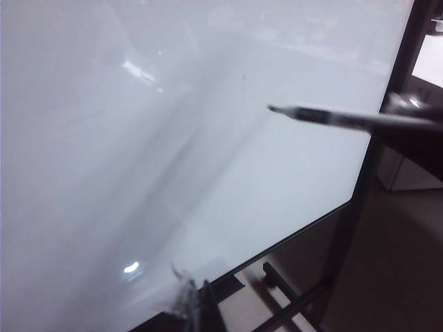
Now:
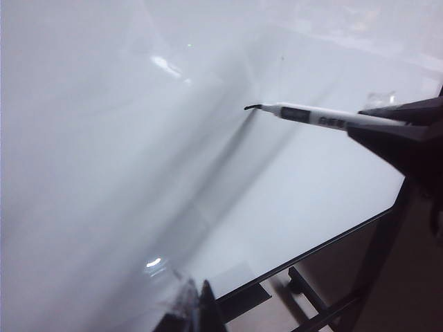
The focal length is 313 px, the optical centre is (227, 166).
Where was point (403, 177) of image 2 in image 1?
[358, 172]
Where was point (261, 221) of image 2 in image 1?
[232, 215]
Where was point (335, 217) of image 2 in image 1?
[300, 209]
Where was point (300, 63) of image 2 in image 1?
[260, 69]
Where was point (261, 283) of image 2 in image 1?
[235, 275]
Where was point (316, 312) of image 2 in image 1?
[289, 302]
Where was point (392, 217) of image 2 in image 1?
[352, 207]
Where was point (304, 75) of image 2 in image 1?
[265, 80]
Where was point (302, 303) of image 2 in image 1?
[276, 295]
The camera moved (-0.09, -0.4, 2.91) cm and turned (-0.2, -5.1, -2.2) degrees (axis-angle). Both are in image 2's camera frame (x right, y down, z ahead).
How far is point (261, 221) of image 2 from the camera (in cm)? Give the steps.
In image 1: (232, 215)
Lens distortion: small
Corrected for the turn = (232, 215) rotated by (0.2, 5.1, 2.2) degrees = (258, 215)
Parallax in y = 215 - 221 = -6 px, too small to triangulate
Depth ~ 42.4 cm
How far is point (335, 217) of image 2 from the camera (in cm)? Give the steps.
In image 1: (300, 209)
Lens distortion: small
Corrected for the turn = (300, 209) rotated by (0.2, 5.1, 2.2) degrees = (328, 212)
Parallax in x = 328 - 335 = -7 px, too small to triangulate
Depth ~ 52.4 cm
